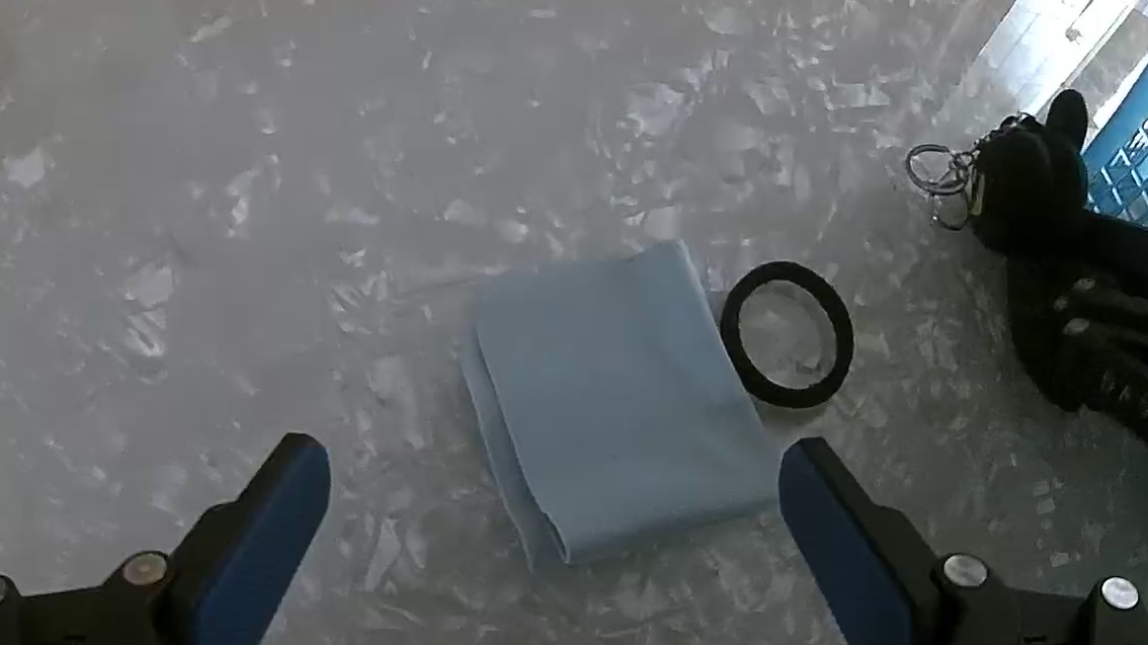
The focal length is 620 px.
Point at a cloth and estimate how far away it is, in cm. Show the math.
Pixel: (622, 431)
Endpoints: (484, 438), (729, 364)
Apparent size = sqrt((729 - 484)**2 + (438 - 364)**2) = 256 px
Real size ~ 6.9 cm
Distance = focal length * real size / apparent size = 620 * 6.9 / 256 = 16.7 cm
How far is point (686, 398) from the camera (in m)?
0.161
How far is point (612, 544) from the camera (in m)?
0.137
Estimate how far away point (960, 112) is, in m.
0.245
